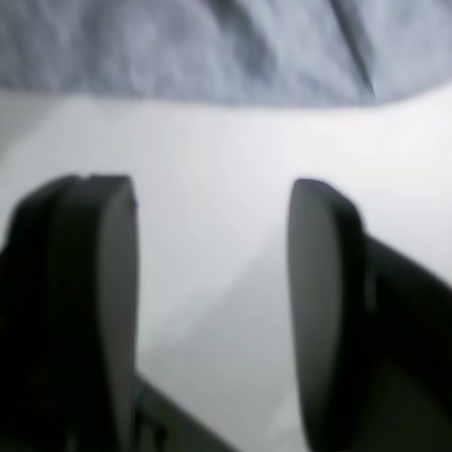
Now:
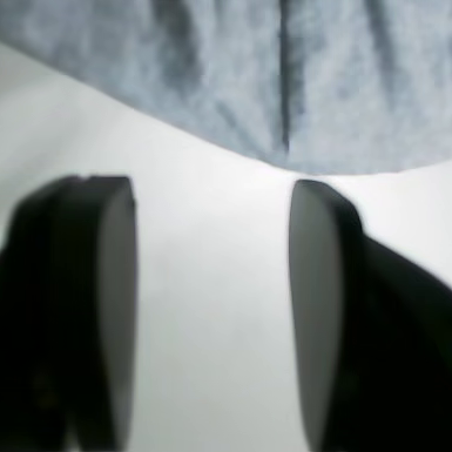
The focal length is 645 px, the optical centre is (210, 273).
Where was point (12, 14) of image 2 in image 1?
[119, 74]
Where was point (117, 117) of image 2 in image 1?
[226, 120]
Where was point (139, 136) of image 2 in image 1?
[248, 128]
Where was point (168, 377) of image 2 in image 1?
hidden
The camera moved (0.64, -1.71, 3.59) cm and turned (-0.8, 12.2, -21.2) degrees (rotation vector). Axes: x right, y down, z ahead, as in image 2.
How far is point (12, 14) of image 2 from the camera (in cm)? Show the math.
In image 1: (119, 74)
Lens distortion: small
Corrected for the turn = (119, 74) rotated by (0.8, -12.2, 21.2) degrees = (61, 10)
Disparity in x = 61 - 12 = 49 px
Pixels from centre = 61 - 210 = -149 px
Depth = (focal length × move right - pixels from centre × move ahead) / disparity = (645 × 0.64 - (-149) × 3.59) / 49 = (412.8 - (-534.91)) / 49 = 947.71 / 49 = 19.3 cm
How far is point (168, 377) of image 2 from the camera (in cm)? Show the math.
In image 1: hidden, so can't triangulate
Depth ≈ 29.8 cm
